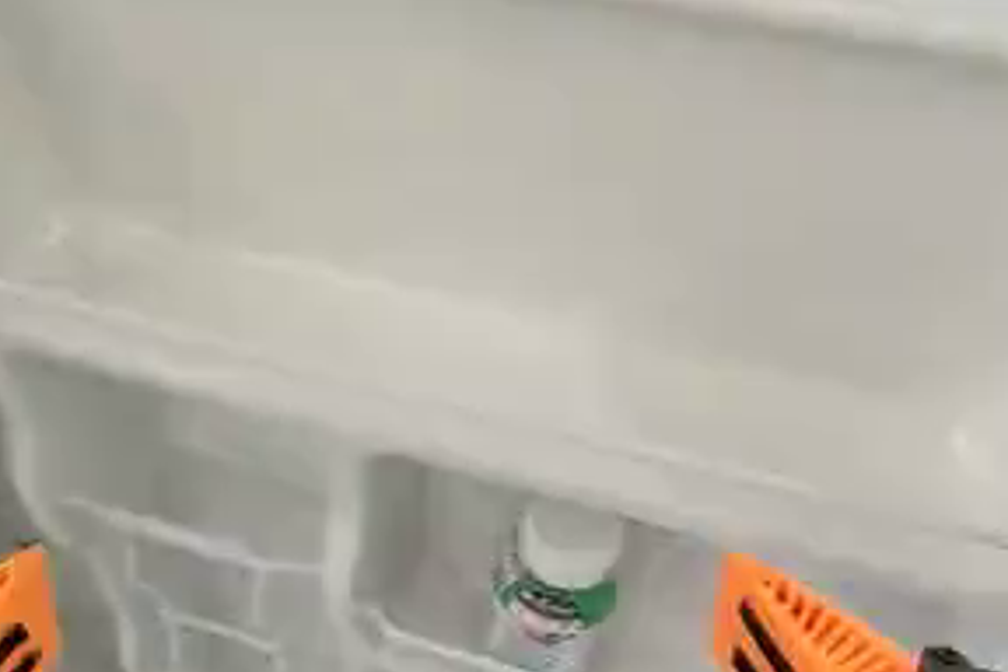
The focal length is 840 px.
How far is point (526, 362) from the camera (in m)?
0.29
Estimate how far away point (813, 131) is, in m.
0.22
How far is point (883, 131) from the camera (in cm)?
21.6
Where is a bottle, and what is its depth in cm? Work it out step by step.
Location: (565, 551)
Endpoints: (495, 599), (610, 613)
Apparent span = √((610 - 495)² + (613 - 599)²) = 116 px
Real span ≈ 4.6 cm
Distance = focal length · real span / apparent span = 840 · 4.6 / 116 = 33.3 cm
